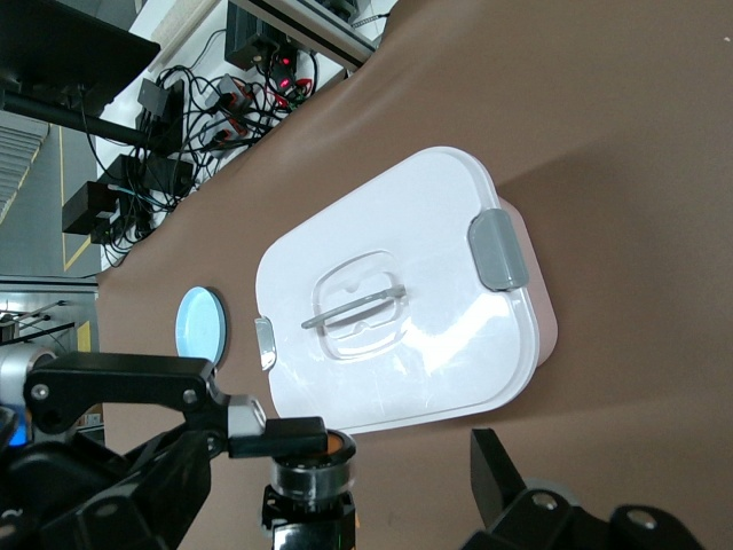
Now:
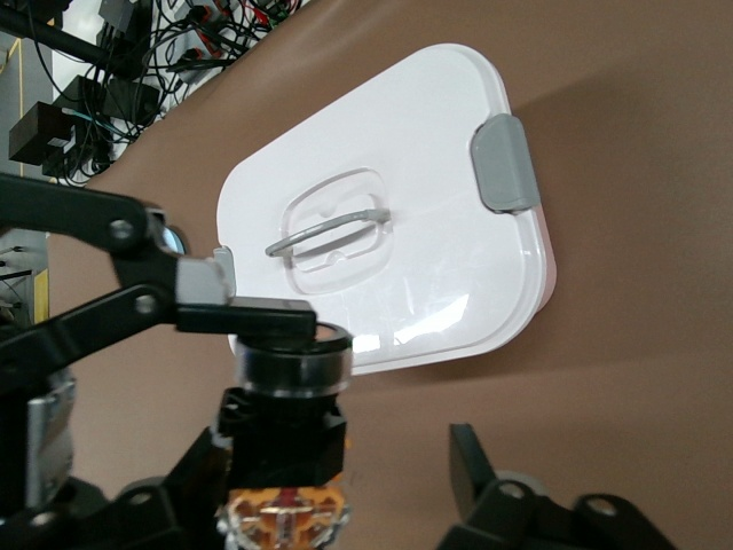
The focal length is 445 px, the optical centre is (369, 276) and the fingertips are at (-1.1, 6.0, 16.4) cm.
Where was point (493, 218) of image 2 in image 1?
[491, 295]
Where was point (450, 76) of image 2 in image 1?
[445, 175]
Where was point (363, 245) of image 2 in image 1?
[384, 317]
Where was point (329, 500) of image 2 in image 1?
out of view
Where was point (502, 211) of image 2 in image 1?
[498, 290]
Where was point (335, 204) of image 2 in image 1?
[357, 281]
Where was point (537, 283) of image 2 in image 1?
[532, 348]
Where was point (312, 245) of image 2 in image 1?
[340, 317]
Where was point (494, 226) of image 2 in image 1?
[492, 302]
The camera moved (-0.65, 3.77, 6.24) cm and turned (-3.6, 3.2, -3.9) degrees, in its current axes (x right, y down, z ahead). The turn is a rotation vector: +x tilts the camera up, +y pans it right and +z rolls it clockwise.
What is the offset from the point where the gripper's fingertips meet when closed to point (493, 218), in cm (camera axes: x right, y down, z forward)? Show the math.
Same point in image 1: (491, 295)
Lens distortion: small
Corrected for the turn = (491, 295) rotated by (3.6, -3.2, 3.9) degrees = (464, 274)
Disparity in y = 274 - 218 = 56 px
Pixels from centre = 274 - 276 = -2 px
Depth = (focal length · move down - pixels from centre · move ahead) / disparity = (445 · 3.77 - (-2) · 6.24) / 56 = (1677.65 - (-12.48)) / 56 = 1690.13 / 56 = 30.2 cm
Right of the camera = (x - centre x) · depth / focal length = (493 - 369) · 30.2 / 445 = 8.4 cm
Down from the camera = (y - centre y) · depth / focal length = (218 - 276) · 30.2 / 445 = -3.9 cm
Offset = (right, down, depth) - fingertips = (8.4, -3.9, 30.2) - (-1.1, 6.0, 16.4) = (9.5, -9.9, 13.8) cm
Would closing now pinch that exact spot? no
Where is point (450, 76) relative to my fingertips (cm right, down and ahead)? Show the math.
Same point in image 1: (445, 175)
Lens distortion: small
Corrected for the turn = (445, 175) rotated by (3.6, -3.2, 3.9) degrees = (428, 151)
Disparity in y = 151 - 76 = 75 px
Pixels from centre = 151 - 276 = -125 px
Depth = (focal length · move down - pixels from centre · move ahead) / disparity = (445 · 3.77 - (-125) · 6.24) / 75 = (1677.65 - (-780)) / 75 = 2457.65 / 75 = 32.8 cm
Right of the camera ≈ 6.1 cm
Down from the camera ≈ -14.9 cm
Offset = (right, down, depth) - fingertips = (6.1, -14.9, 32.8) - (-1.1, 6.0, 16.4) = (7.2, -20.9, 16.4) cm
Would closing now pinch that exact spot? no
